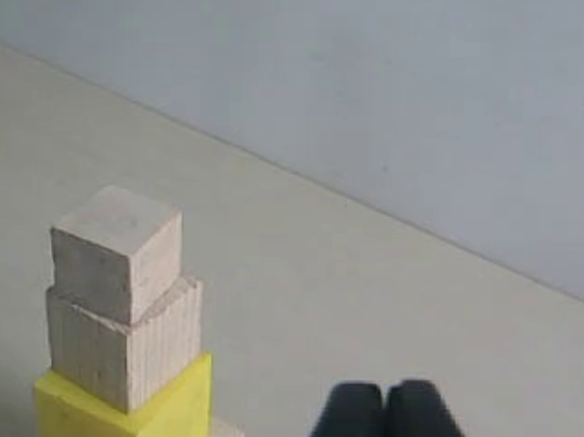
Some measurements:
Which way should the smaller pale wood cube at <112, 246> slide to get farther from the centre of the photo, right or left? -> Left.
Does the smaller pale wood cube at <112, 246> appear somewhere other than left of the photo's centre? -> No.
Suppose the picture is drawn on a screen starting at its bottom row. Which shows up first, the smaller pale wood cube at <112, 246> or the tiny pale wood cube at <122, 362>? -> The tiny pale wood cube.
